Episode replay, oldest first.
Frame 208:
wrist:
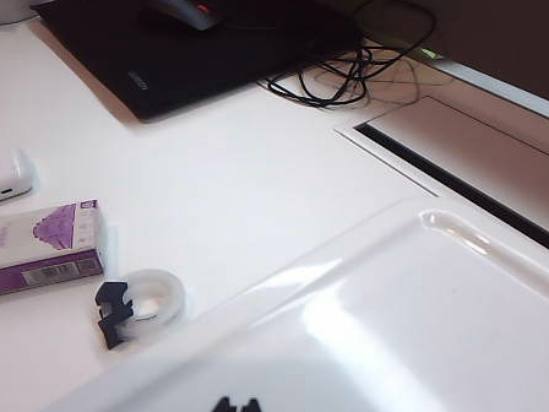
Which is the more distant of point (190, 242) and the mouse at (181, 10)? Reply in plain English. The mouse at (181, 10) is further.
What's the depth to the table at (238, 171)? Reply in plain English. 45.3 centimetres, roughly.
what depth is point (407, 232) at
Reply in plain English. I'd estimate 37.6 centimetres.
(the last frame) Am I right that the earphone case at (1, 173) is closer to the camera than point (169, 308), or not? no
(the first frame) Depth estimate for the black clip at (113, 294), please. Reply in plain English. Approximately 33.6 centimetres.
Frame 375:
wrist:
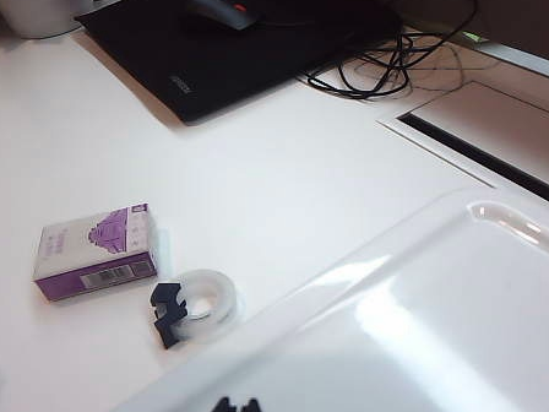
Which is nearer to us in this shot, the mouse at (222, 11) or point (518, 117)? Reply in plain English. Point (518, 117) is closest.
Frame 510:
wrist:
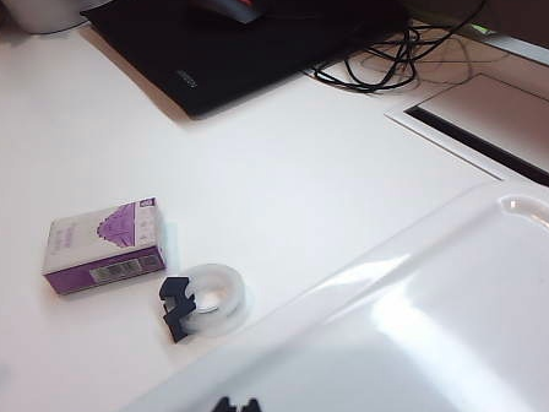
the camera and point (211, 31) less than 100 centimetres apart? yes
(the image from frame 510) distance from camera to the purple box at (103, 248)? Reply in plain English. Its depth is about 36.8 centimetres.
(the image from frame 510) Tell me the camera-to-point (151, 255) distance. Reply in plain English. 37.0 centimetres from the camera.
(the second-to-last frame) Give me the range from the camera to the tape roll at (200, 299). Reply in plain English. About 33.9 centimetres from the camera.
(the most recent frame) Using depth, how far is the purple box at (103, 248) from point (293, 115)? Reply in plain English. About 21.9 centimetres.
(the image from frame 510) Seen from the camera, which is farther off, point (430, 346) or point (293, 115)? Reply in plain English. That would be point (293, 115).
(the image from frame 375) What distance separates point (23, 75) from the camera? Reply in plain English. About 70.4 centimetres.
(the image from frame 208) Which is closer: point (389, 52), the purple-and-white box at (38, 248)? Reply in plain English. The purple-and-white box at (38, 248) is closer to the camera.
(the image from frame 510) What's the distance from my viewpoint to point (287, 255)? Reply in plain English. That's 36.9 centimetres.
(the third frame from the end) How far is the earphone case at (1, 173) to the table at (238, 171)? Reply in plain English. It's about 18.3 centimetres.
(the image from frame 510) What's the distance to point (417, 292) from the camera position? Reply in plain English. The depth is 32.4 centimetres.
